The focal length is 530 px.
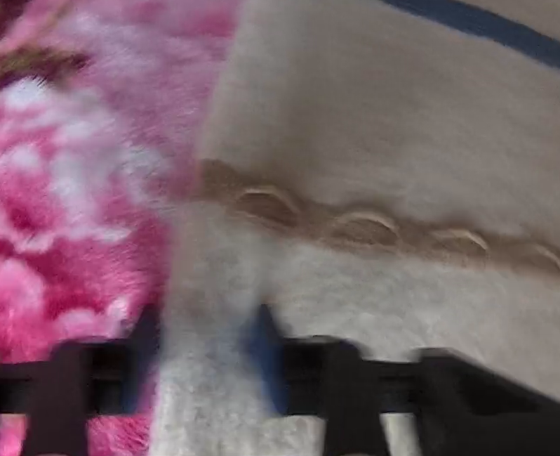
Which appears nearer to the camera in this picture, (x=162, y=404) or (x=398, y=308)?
(x=162, y=404)

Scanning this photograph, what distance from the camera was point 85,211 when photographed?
16.5 centimetres

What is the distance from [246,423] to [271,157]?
0.09 m

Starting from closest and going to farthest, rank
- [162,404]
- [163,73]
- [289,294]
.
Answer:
[162,404] < [289,294] < [163,73]

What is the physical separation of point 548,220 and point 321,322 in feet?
0.34

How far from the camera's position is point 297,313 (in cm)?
16.1

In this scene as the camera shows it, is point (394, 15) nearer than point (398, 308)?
No

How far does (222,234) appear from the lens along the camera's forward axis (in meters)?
0.16

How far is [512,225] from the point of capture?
187mm

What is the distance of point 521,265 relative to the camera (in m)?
0.18

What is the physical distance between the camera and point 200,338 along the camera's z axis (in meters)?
0.15

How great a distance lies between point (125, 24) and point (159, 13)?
0.049 feet

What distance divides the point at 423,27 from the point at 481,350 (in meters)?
0.13

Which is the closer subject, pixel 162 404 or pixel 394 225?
pixel 162 404

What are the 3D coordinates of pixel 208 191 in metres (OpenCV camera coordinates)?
(-0.022, -0.012, 0.165)

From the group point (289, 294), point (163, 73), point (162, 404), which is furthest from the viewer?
point (163, 73)

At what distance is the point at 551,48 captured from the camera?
0.742ft

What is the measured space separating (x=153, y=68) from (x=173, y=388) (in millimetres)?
116

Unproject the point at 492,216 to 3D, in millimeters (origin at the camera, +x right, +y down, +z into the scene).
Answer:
(80, -3, 187)

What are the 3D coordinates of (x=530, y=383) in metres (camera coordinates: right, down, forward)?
(0.092, 0.056, 0.169)

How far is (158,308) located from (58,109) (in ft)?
0.27

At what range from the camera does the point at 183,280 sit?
155 mm

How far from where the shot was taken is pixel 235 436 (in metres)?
0.14
